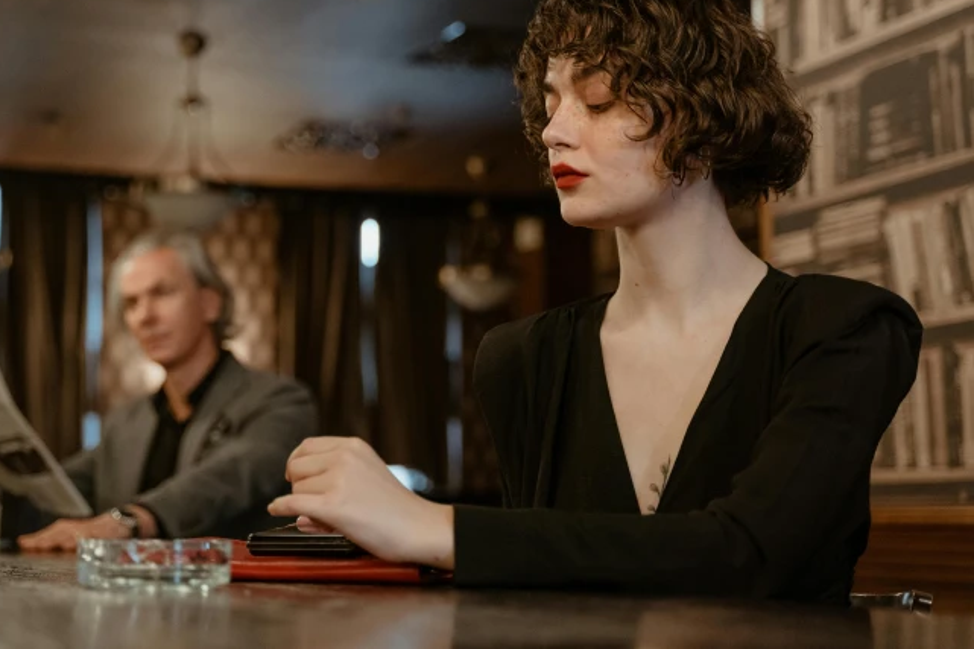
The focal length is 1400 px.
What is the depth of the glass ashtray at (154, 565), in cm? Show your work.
Opposite edges: (77, 565), (231, 565)
Actual span parallel to the image plane ≈ 11.4 cm
Span in the image = 231 - 77 = 154 px
Distance = focal length · actual span / span in the image = 1400 · 11.4 / 154 = 103.6 cm
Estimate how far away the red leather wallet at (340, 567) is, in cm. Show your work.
Opposite edges: (232, 559), (449, 579)
Actual span parallel to the image plane ≈ 18.0 cm
Span in the image = √((449 - 232)² + (579 - 559)²) = 218 px
Distance = focal length · actual span / span in the image = 1400 · 18.0 / 218 = 115.6 cm
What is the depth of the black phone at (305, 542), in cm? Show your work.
Opposite edges: (246, 547), (363, 549)
Actual span parallel to the image plane ≈ 10.4 cm
Span in the image = √((363 - 246)² + (549 - 547)²) = 117 px
Distance = focal length · actual span / span in the image = 1400 · 10.4 / 117 = 124.4 cm
